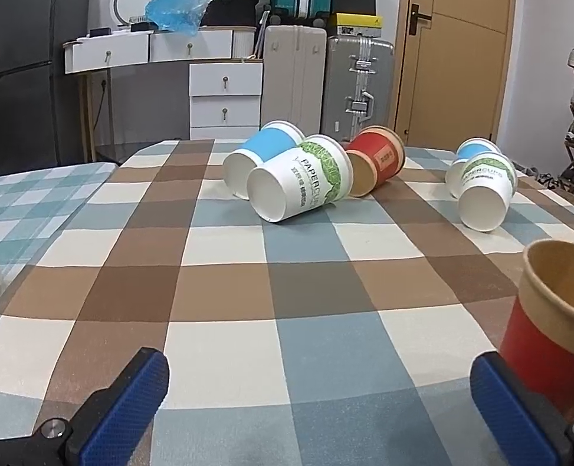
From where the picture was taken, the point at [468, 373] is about 0.6 feet away.
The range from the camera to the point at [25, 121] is 5.0 feet.
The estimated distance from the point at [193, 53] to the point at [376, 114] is 3.2 feet.
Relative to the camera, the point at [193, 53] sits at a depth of 4.9 feet.
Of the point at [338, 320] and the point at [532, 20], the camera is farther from the point at [532, 20].
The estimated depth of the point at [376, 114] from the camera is 5.9 feet.
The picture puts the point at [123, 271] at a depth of 0.9 feet.
